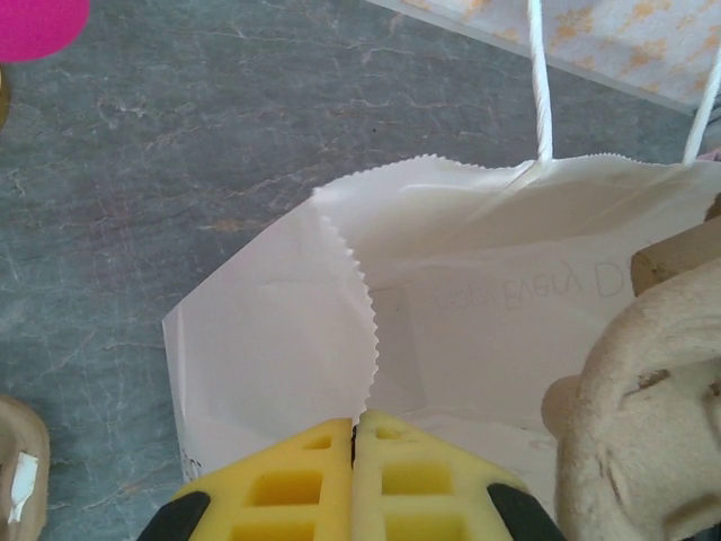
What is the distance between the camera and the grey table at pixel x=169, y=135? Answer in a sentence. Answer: I'd estimate 38.4 centimetres.
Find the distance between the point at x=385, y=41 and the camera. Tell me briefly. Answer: 51.1 centimetres from the camera.
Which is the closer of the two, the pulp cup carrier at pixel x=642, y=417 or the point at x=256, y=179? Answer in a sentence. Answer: The pulp cup carrier at pixel x=642, y=417 is closer to the camera.
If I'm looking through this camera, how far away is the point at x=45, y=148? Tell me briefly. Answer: 34.4 centimetres or so.
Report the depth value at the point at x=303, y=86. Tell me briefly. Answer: About 45.0 centimetres.
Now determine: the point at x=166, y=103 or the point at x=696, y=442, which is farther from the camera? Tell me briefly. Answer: Probably the point at x=166, y=103.
